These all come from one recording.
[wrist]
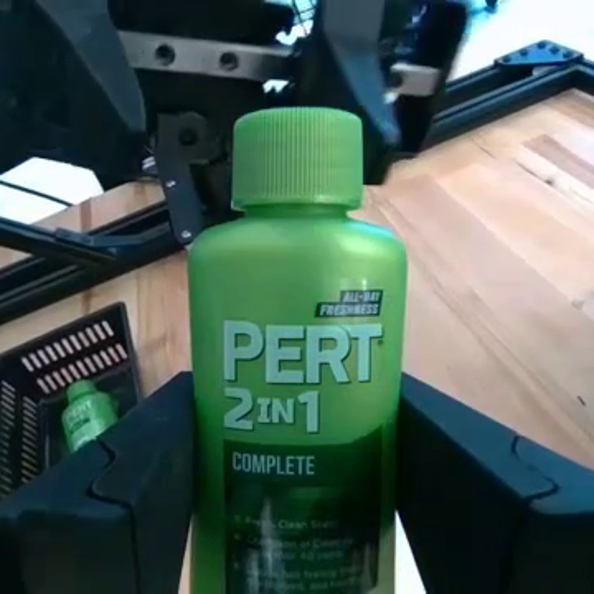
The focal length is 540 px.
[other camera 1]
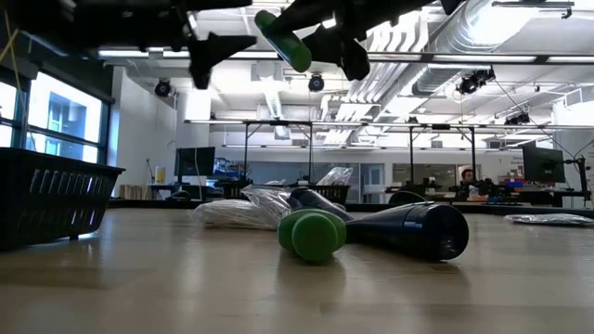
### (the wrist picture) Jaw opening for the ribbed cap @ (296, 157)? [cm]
1.5 cm.

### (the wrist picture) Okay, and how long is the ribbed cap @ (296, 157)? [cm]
2.1 cm.

